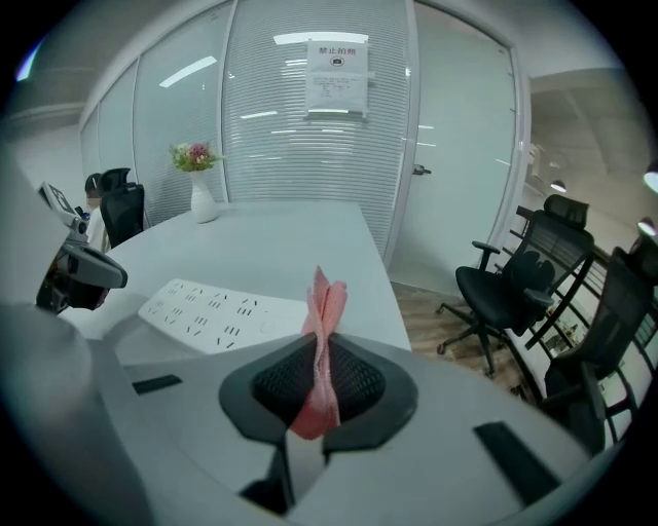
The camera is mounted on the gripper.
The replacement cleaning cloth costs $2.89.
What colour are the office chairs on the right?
The office chairs on the right are black.
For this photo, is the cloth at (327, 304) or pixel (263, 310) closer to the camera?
The cloth at (327, 304).
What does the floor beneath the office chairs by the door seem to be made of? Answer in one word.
Wood
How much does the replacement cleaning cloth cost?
It costs $2.89.
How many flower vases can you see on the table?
There is one vase on the table.
